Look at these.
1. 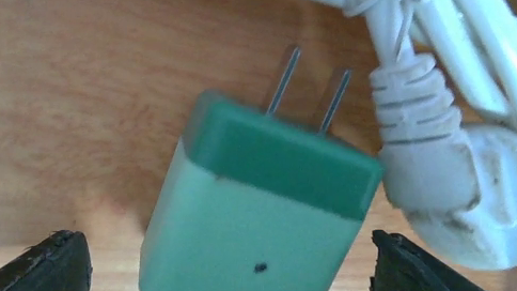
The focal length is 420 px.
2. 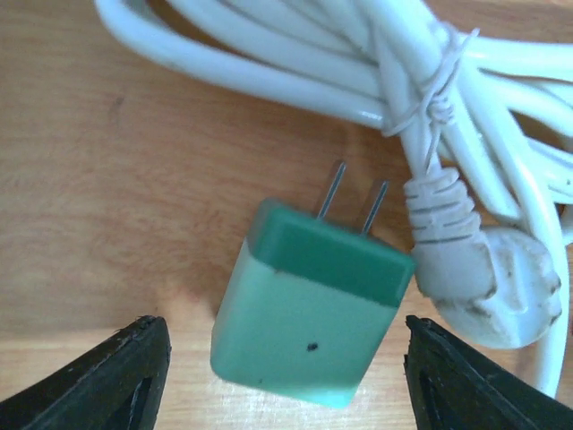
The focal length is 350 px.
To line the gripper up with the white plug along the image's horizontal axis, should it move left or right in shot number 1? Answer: Right.
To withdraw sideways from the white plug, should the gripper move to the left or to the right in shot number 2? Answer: Left.
